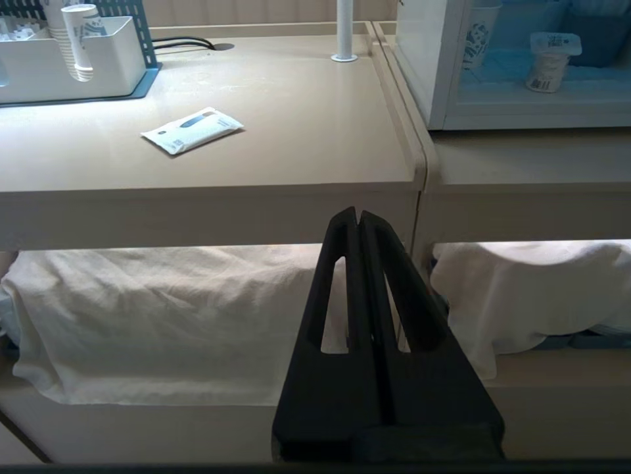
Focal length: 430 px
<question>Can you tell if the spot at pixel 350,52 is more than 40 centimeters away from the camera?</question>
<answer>Yes.</answer>
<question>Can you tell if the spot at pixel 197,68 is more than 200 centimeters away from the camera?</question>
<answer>No.</answer>
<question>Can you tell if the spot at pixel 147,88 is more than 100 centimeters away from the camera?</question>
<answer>No.</answer>
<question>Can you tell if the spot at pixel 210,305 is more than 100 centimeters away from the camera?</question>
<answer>No.</answer>
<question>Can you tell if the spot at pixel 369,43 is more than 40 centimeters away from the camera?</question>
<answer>Yes.</answer>
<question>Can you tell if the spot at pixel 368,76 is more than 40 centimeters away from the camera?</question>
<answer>Yes.</answer>
